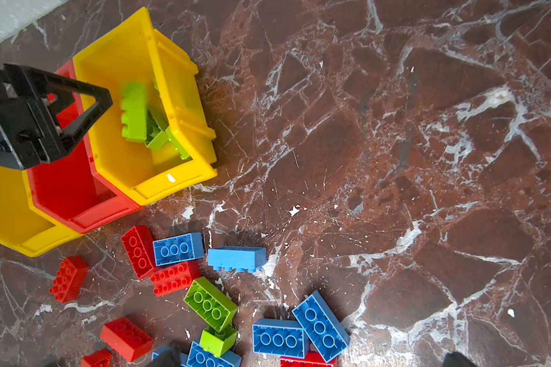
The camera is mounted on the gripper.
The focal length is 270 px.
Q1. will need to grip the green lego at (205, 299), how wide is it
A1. About 4.2 cm

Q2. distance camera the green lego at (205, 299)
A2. About 34.1 cm

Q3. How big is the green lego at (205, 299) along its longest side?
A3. About 7.2 cm

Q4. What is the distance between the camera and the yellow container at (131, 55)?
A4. About 33.5 cm

